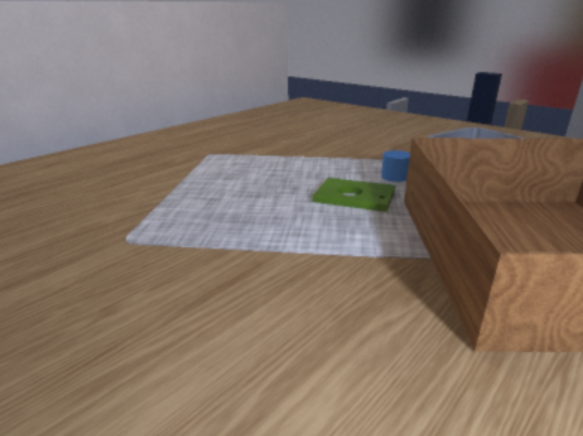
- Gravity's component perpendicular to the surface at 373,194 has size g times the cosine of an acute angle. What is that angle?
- 0°.
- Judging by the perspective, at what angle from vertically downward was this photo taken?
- 65°.
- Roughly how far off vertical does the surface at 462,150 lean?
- 0°.
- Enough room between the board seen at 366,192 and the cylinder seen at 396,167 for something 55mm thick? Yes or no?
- No.
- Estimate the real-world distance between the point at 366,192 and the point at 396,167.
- 73mm.
